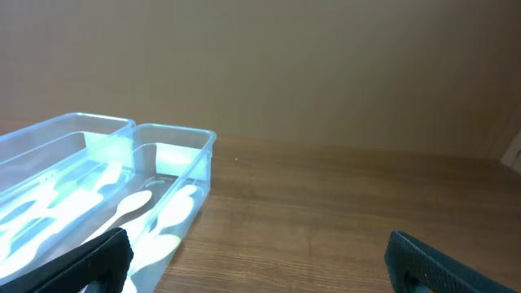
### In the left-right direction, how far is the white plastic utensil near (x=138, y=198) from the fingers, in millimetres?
Left 182mm

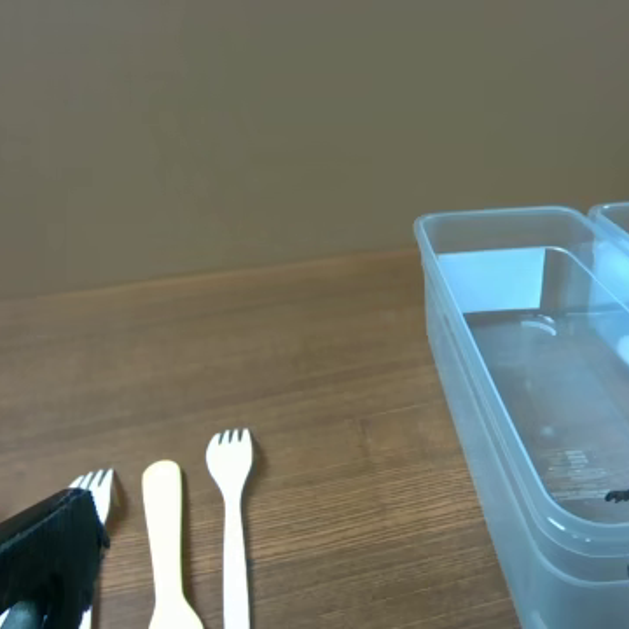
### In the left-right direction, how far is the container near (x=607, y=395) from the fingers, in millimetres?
Right 164mm

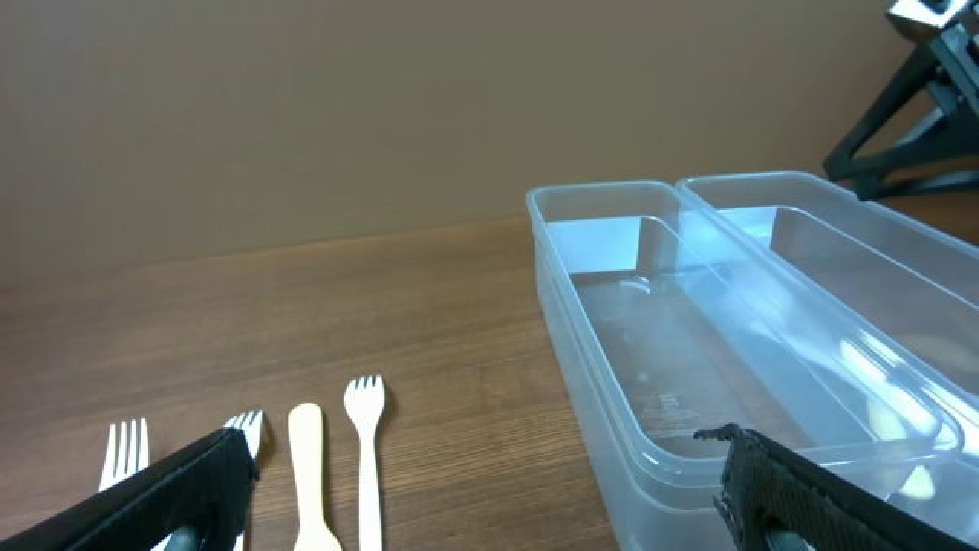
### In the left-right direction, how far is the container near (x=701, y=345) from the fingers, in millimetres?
Right 170mm

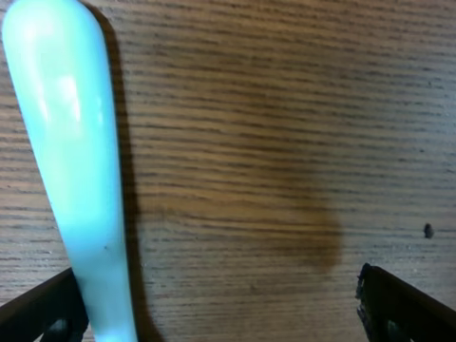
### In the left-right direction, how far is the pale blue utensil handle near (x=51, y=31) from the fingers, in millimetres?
Left 36mm

